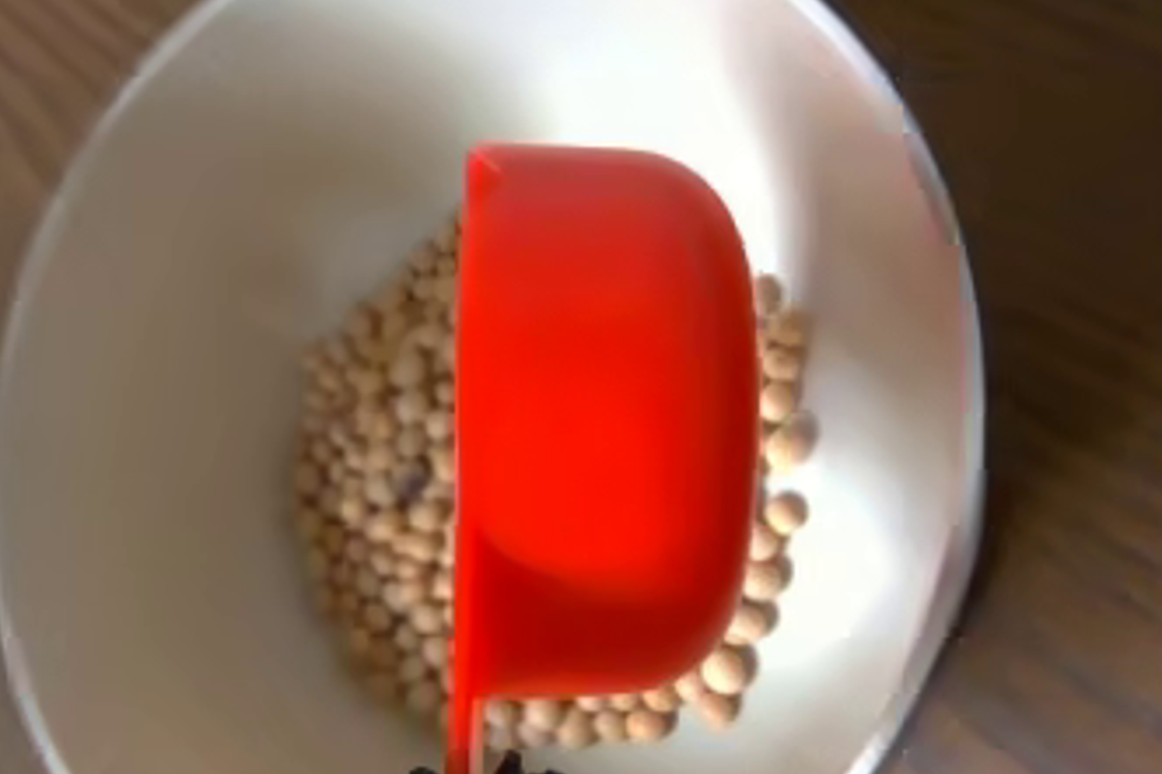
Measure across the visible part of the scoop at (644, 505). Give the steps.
True size ~ 2.6 cm
Edges: (459, 501), (749, 508)
Size in pixels = sqrt((749 - 459)**2 + (508 - 501)**2) = 290 px
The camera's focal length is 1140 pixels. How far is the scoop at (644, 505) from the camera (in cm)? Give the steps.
Depth = focal length * true size / size in pixels = 1140 * 2.6 / 290 = 10.2 cm
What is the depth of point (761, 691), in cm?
19.5
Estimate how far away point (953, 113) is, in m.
0.232
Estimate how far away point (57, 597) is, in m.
0.207
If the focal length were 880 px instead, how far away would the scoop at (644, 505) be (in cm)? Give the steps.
Depth = focal length * true size / size in pixels = 880 * 2.6 / 290 = 7.9 cm
